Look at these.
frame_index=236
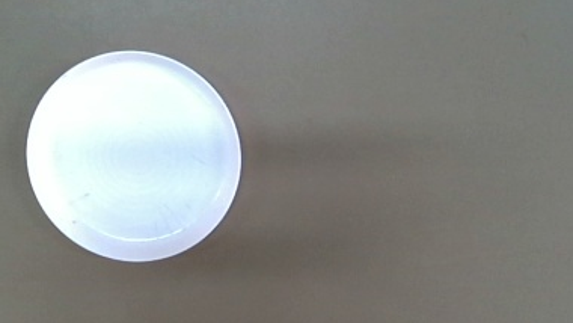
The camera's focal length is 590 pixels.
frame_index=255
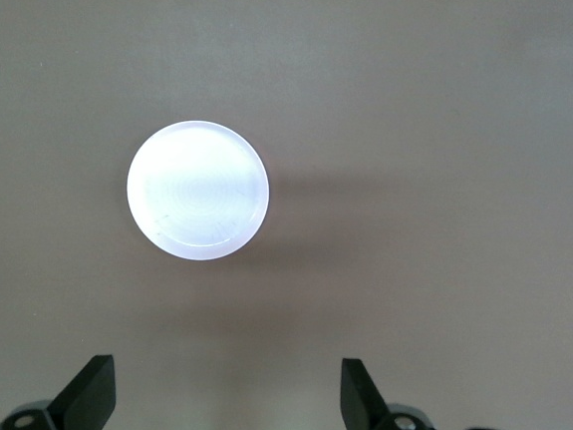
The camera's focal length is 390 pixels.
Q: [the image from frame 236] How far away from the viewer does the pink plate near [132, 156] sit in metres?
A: Approximately 0.521 metres.
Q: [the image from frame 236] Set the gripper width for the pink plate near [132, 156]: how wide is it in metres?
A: Looks like 0.187 metres.
